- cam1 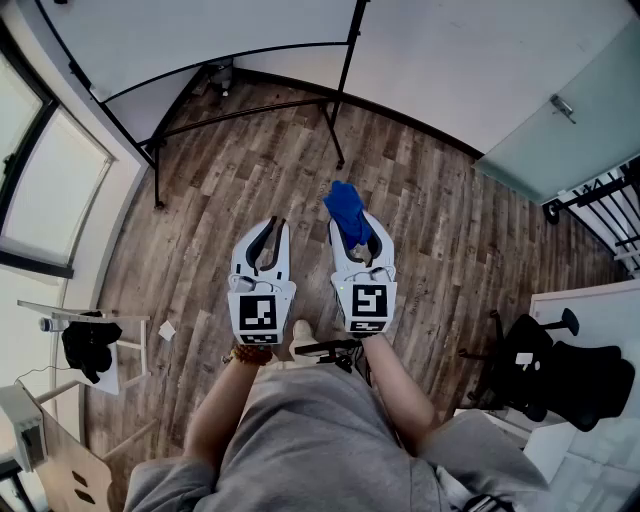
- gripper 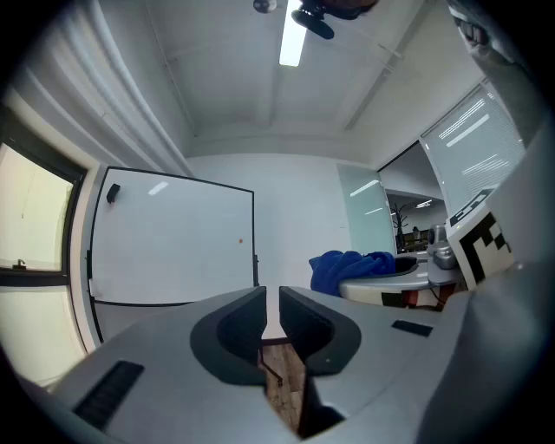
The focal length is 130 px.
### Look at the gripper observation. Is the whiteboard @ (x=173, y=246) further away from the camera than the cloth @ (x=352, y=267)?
yes

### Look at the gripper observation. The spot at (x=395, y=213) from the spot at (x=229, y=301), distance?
About 2.57m, straight-line.

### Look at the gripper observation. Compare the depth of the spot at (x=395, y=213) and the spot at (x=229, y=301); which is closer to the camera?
The closer one is the spot at (x=229, y=301).

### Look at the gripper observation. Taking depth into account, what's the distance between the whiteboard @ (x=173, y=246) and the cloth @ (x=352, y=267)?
Somewhere around 0.99m.

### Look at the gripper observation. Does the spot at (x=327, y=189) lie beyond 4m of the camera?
no

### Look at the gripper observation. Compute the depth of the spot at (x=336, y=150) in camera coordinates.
I'd say 2.07m.

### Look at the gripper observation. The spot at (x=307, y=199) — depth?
1.64m or so.

